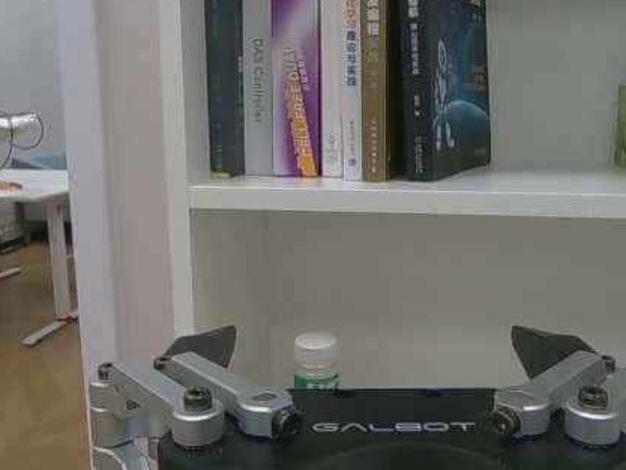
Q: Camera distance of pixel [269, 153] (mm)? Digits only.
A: 535
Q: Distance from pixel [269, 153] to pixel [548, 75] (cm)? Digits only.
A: 32.5
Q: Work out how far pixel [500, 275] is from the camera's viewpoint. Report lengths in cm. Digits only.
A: 68.1
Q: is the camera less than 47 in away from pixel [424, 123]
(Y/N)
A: Y
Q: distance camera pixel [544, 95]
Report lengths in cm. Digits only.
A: 62.7
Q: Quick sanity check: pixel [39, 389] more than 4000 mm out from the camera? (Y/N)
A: N
